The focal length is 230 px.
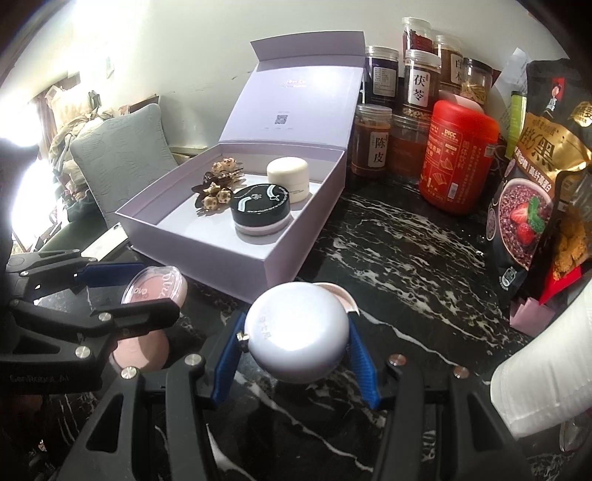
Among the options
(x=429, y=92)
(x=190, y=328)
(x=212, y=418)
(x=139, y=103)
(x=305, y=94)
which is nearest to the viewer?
(x=212, y=418)

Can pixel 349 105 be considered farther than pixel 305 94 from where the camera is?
No

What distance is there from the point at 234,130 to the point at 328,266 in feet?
0.965

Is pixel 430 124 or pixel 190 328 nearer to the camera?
pixel 190 328

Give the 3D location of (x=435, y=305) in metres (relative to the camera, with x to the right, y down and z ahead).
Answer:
(0.129, 0.045, 0.175)

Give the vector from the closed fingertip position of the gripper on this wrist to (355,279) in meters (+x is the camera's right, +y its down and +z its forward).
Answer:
(0.056, -0.015, 0.074)

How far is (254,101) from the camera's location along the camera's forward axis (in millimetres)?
337

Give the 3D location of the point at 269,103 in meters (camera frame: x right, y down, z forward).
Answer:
(-0.043, -0.262, 0.325)

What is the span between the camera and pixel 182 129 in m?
0.864

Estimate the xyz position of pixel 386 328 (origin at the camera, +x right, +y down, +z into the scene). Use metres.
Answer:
(0.074, 0.058, 0.166)

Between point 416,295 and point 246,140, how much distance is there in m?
0.330

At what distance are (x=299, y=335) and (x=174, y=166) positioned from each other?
1.023 meters

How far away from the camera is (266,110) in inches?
12.82

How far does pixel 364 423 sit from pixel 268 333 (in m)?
0.099

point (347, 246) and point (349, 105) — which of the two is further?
point (349, 105)

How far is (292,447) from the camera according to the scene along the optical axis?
0.108 meters

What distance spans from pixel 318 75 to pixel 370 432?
468mm

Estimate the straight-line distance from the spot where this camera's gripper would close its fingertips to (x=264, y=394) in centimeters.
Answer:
6.3

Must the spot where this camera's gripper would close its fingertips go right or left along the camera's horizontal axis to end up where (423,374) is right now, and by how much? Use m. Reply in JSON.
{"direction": "right", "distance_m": 0.045}

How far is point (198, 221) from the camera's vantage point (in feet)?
0.910

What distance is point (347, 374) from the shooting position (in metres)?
0.143

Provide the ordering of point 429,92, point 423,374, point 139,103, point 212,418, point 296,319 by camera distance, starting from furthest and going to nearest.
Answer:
point 139,103 → point 429,92 → point 212,418 → point 296,319 → point 423,374

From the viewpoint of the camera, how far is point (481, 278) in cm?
18.8

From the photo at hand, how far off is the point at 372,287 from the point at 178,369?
0.559ft

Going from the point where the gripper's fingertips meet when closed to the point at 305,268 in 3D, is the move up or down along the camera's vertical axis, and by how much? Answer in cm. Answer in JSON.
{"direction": "up", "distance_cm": 2.5}

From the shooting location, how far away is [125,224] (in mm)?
217

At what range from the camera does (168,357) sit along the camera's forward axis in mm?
149
